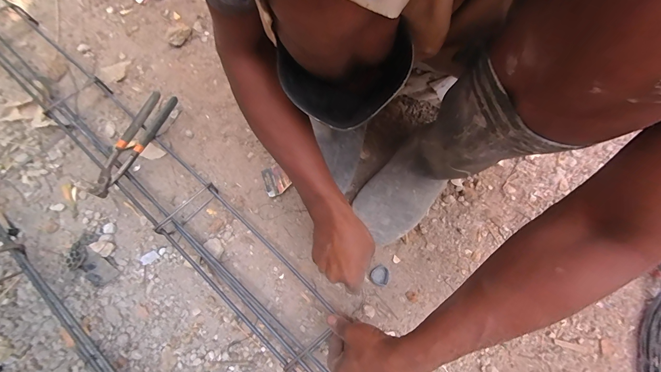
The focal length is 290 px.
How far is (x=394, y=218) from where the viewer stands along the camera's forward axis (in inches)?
19.35

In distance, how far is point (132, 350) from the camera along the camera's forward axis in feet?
1.567

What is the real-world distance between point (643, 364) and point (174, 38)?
1.049 meters

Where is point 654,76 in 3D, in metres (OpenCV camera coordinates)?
(0.146, -0.049, 0.131)

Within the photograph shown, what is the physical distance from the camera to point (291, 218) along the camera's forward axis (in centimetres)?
54.6

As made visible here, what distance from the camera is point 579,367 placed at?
46.6 cm

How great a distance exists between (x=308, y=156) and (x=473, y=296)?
243mm

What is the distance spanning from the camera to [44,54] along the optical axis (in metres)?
0.654

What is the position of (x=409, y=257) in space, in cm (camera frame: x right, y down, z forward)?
(14.4, 13.0, 52.5)

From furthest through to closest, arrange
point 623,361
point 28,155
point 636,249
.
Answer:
point 28,155
point 623,361
point 636,249

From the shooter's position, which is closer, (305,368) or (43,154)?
(305,368)

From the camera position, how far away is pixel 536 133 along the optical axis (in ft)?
0.712

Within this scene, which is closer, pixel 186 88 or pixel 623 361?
pixel 623 361

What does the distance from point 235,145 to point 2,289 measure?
46.7cm

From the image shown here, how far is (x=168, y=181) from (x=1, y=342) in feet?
1.157

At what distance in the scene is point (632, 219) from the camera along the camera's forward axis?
21.7cm

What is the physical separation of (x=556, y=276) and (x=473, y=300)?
0.075 meters

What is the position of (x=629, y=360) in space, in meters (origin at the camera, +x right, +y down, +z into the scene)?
(0.479, 0.279, 0.465)

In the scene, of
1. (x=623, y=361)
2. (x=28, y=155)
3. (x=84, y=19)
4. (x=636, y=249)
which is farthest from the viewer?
(x=84, y=19)

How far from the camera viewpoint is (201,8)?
66.7 centimetres

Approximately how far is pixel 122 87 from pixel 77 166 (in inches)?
7.51

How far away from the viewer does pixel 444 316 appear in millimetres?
305

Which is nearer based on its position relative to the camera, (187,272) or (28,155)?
(187,272)
